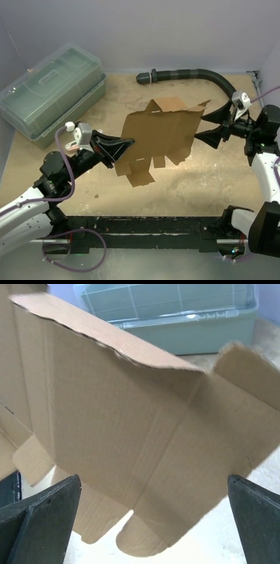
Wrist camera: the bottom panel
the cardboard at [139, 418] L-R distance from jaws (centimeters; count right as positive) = -0.9
